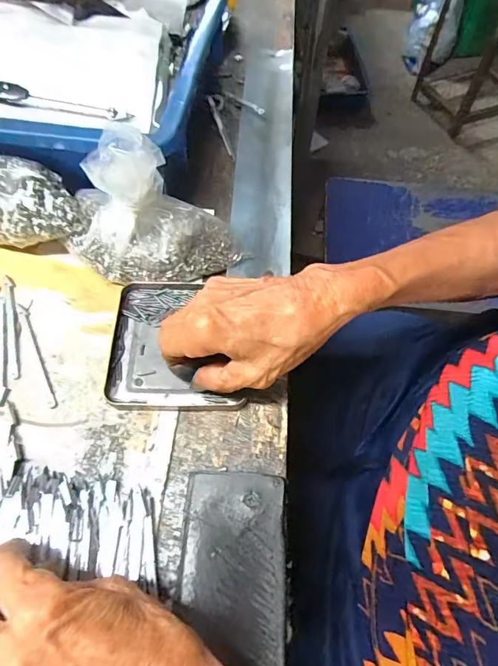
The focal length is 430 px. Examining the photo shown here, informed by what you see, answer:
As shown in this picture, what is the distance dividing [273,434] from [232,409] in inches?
1.25

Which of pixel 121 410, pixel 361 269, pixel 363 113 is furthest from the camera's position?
pixel 363 113

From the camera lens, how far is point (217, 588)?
22.9cm

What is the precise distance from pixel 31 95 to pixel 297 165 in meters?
1.145

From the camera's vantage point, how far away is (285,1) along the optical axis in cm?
58.1

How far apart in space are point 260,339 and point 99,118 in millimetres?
220

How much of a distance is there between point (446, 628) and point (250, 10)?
68.4cm

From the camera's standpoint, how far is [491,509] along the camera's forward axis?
220 mm

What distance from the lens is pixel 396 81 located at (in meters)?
1.597

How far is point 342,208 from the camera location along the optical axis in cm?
107.7

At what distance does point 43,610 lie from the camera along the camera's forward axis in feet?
0.531

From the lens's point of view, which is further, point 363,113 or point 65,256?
point 363,113

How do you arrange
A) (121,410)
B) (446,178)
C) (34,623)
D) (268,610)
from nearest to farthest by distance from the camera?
(34,623) → (268,610) → (121,410) → (446,178)

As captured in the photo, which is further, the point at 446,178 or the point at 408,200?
the point at 446,178

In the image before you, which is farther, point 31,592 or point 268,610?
point 268,610

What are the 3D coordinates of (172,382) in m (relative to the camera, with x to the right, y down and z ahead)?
(-0.053, 0.034, 0.298)

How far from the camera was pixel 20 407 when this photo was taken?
0.953 feet

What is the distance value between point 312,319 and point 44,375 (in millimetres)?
194

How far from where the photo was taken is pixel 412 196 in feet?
3.642

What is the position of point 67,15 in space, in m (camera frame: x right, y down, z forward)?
(-0.143, -0.249, 0.336)

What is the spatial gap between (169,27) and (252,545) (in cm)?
43.3

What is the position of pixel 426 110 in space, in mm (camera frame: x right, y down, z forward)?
(645, -807, 1534)

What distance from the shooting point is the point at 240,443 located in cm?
27.9
